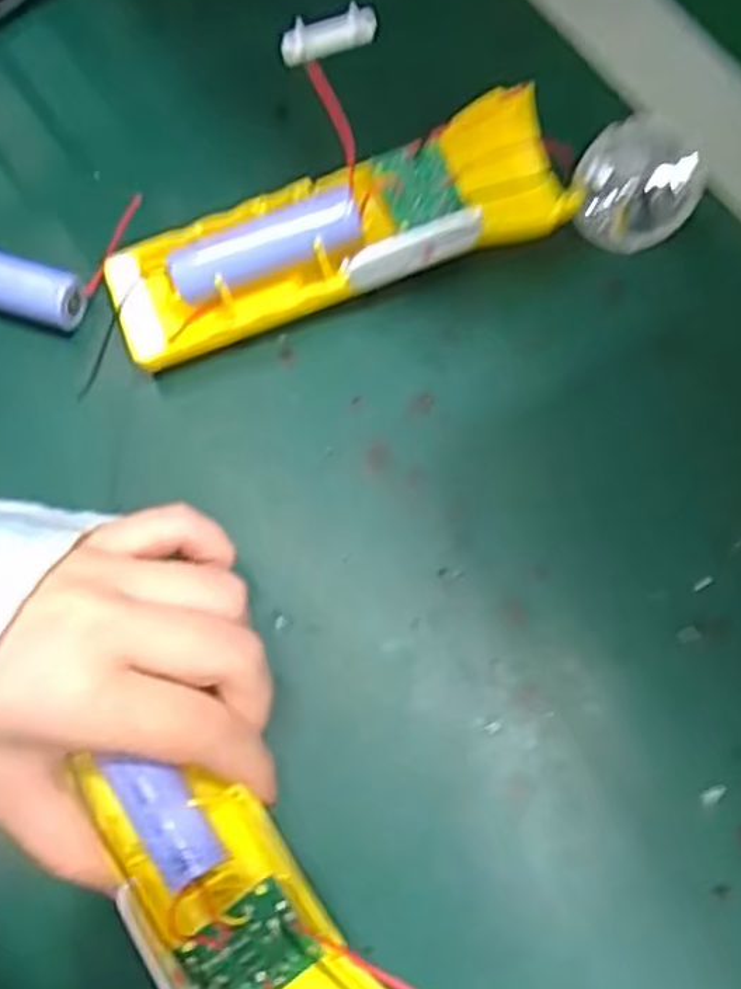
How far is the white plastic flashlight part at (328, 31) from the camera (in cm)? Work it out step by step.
Opposite edges: (279, 49), (378, 20)
Real span ≈ 4.1 cm
Span in pixels = √((378 - 279)² + (49 - 20)²) = 103 px
Focal length ≈ 900 px
Distance from the camera = focal length · real span / span in pixels = 900 · 4.1 / 103 = 35.8 cm
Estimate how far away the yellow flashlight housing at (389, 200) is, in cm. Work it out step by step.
Opposite edges: (118, 326), (553, 154)
Real span ≈ 16.5 cm
Span in pixels = √((553 - 118)² + (326 - 154)²) = 468 px
Distance from the camera = focal length · real span / span in pixels = 900 · 16.5 / 468 = 31.7 cm
